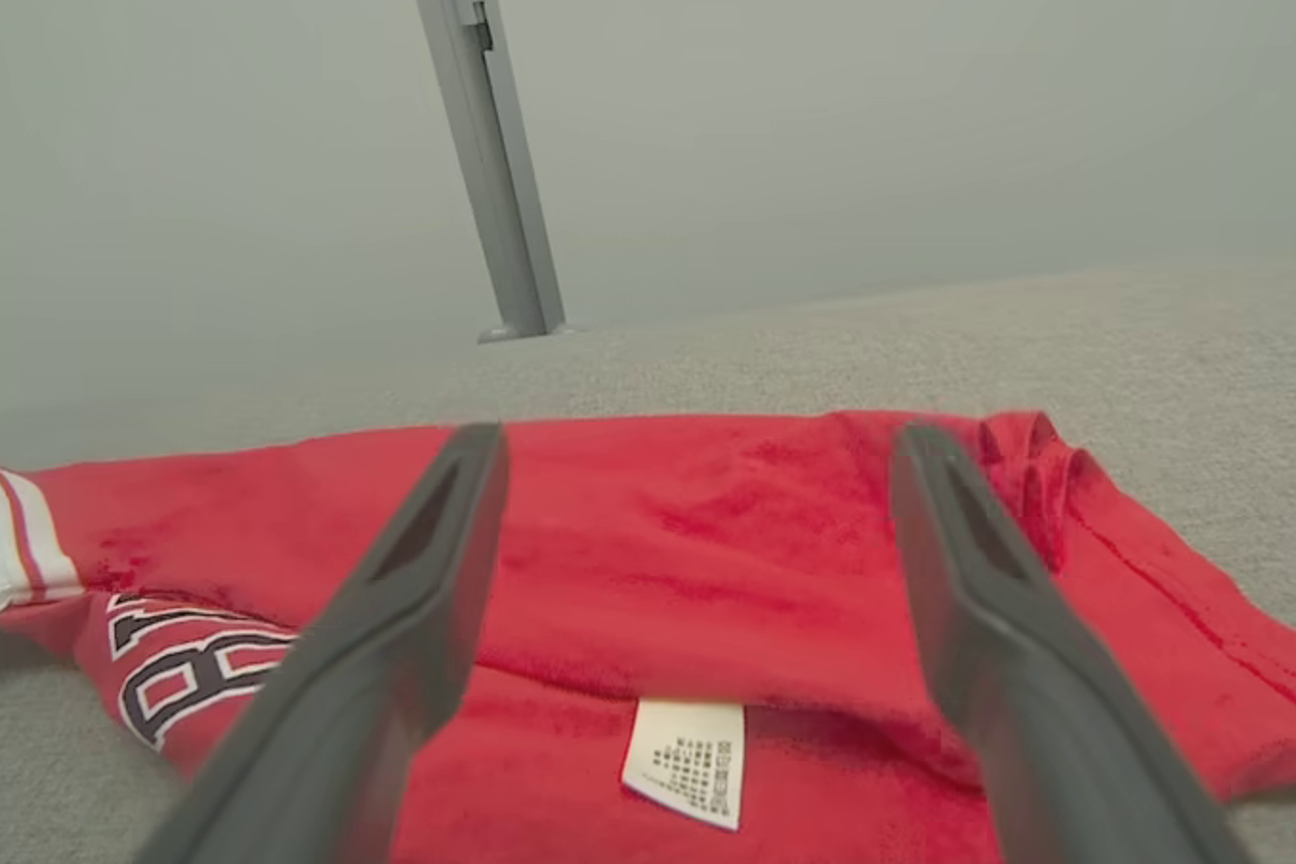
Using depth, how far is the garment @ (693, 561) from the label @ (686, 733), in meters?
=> About 0.050 meters.
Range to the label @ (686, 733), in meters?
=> About 0.208 meters.
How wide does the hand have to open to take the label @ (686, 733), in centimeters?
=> About 2.5 centimeters.
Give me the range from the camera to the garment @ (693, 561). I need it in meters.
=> About 0.248 meters.
